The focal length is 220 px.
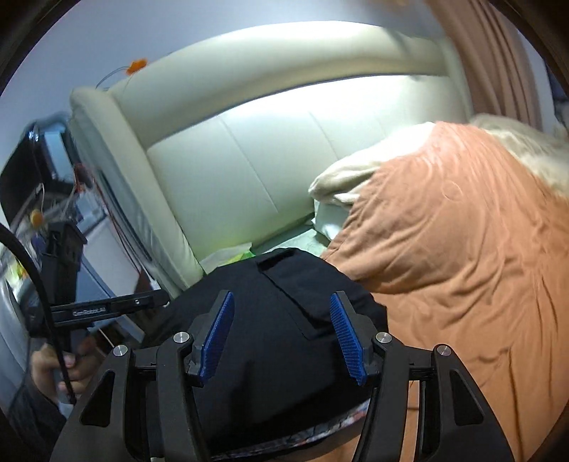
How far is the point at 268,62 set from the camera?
0.494 m

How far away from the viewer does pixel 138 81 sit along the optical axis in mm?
377

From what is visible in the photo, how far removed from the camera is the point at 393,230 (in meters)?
0.319

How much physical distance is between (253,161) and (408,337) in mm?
512

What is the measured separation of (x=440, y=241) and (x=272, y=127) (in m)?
0.487

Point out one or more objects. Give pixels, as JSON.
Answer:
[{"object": "bedside shelf", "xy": [43, 199]}]

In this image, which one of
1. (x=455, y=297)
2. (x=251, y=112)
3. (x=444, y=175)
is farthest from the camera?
(x=251, y=112)

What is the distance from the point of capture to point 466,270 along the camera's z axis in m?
0.264

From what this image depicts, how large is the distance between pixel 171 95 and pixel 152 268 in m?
0.462

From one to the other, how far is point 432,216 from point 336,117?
448mm

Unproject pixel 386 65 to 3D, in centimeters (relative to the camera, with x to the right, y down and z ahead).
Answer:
(41.0, -70.4, 61.8)

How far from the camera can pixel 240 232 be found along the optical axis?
58.8cm

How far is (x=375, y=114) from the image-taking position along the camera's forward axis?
0.644 metres

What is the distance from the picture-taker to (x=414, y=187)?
0.367 meters

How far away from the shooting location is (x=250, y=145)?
53.8cm

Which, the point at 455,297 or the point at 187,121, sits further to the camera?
the point at 187,121

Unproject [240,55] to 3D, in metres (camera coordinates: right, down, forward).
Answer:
(-0.123, -0.520, 0.458)

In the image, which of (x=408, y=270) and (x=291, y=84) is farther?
(x=291, y=84)
